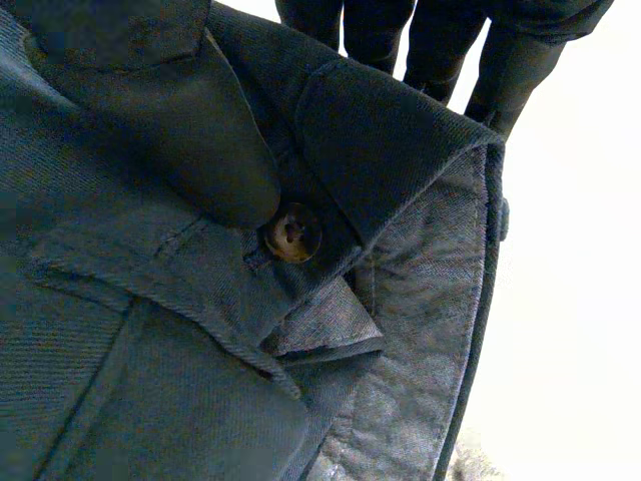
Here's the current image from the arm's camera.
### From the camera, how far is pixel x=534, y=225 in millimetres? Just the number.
598

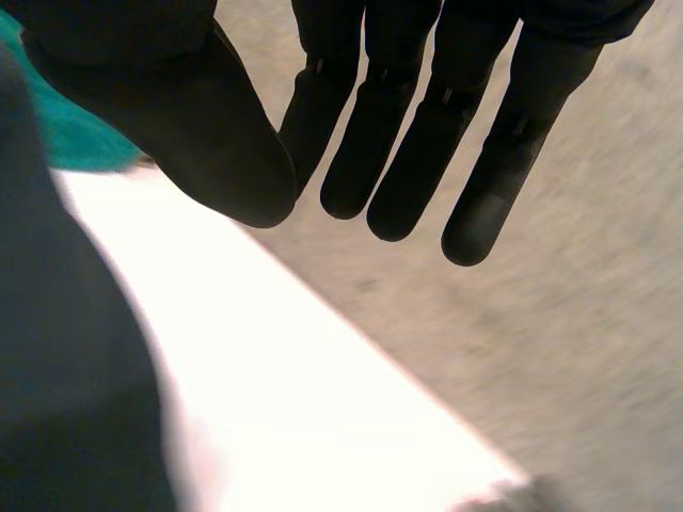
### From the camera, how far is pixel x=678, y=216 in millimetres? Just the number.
594

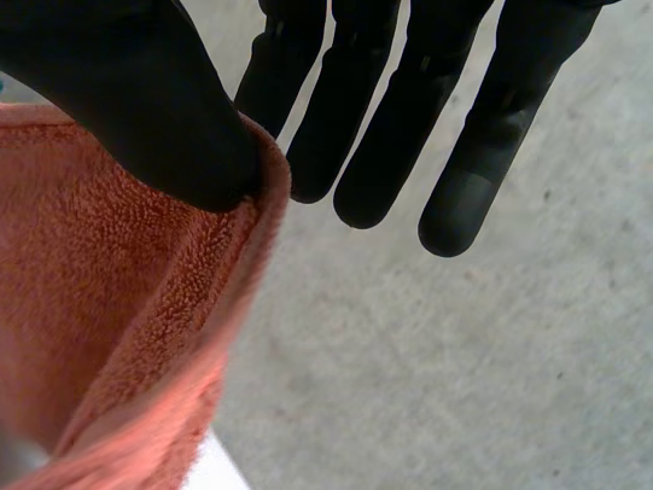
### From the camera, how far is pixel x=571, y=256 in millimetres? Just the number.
660

